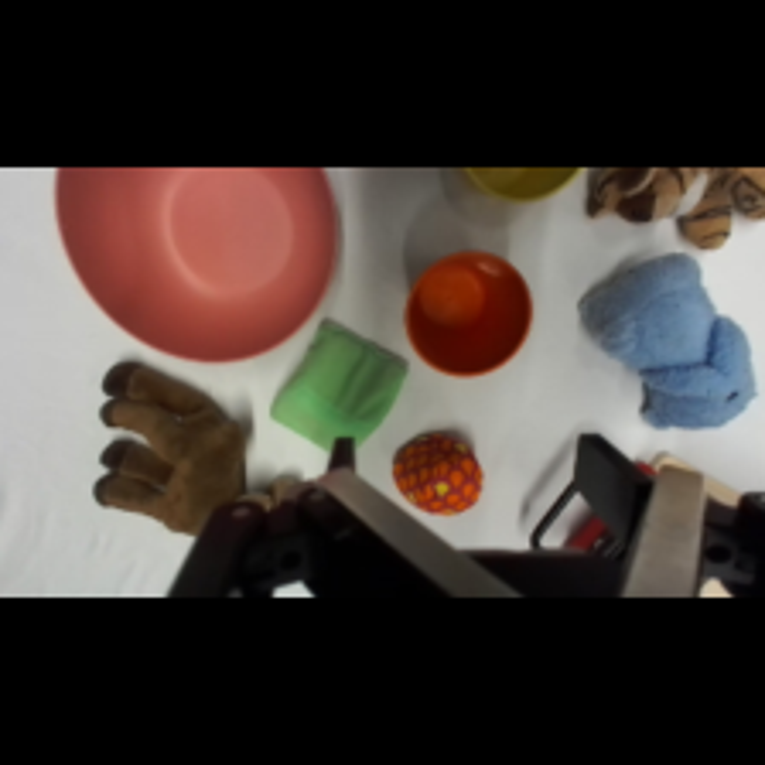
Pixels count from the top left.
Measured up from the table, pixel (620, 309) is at 1.7 inches.
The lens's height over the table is 13.4 inches.
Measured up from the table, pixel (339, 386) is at 1.5 inches.
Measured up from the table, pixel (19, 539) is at 0.0 inches.
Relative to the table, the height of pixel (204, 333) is 1.4 inches.
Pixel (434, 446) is 1.0 inches above the table.
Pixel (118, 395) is 1.0 inches above the table.
